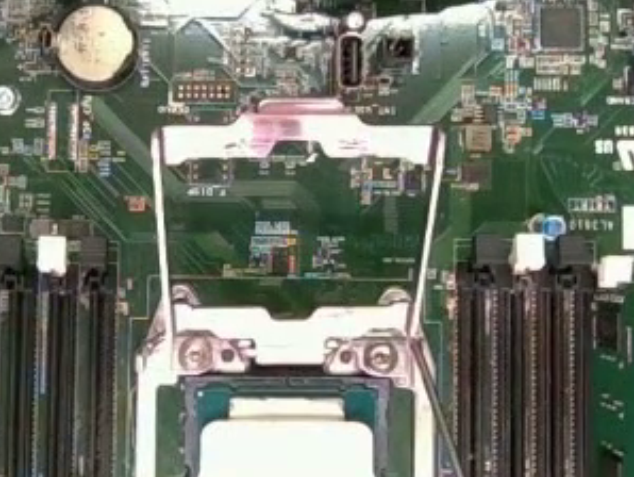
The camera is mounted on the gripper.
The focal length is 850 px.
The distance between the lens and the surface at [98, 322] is 21.1 cm.
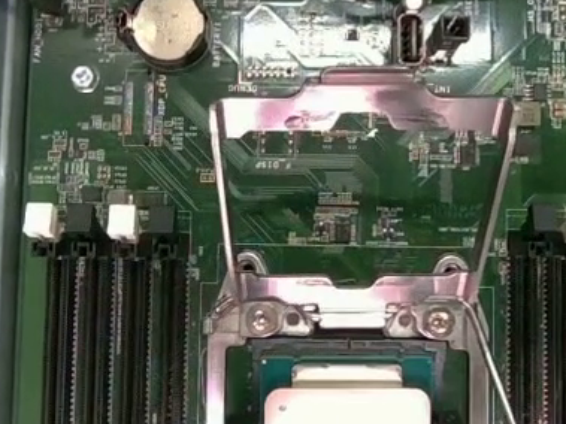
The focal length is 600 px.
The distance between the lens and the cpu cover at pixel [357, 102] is 15.6 cm.
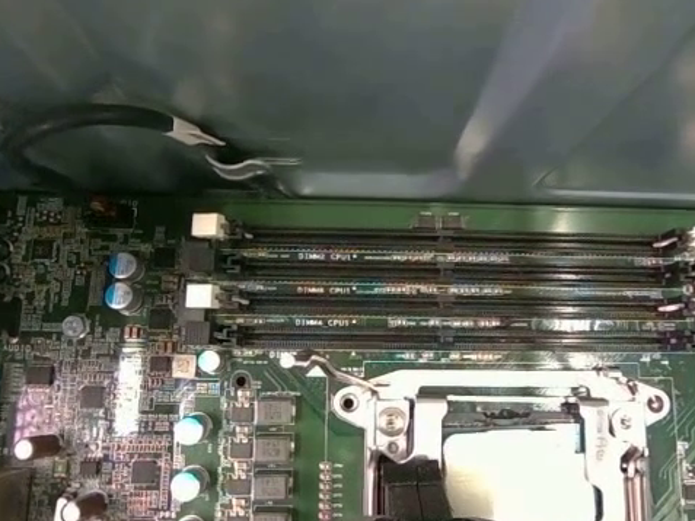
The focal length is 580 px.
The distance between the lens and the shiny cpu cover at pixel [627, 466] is 16.3 cm.
